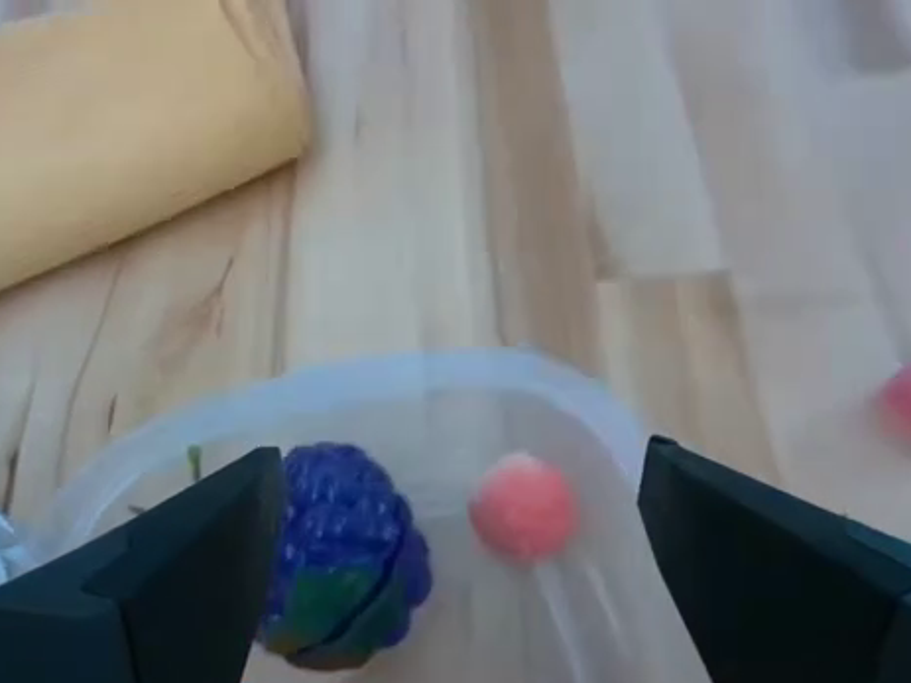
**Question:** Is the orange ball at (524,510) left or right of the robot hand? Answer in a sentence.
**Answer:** Horizontally, the orange ball at (524,510) is offset from the gripper to the right.

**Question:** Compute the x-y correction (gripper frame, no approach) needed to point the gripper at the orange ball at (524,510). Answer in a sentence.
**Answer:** Aligning the claw with the orange ball at (524,510) in the gripper's frame takes 2.3 centimetres right and 4.0 centimetres down.

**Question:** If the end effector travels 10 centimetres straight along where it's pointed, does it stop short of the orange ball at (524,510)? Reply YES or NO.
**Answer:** NO

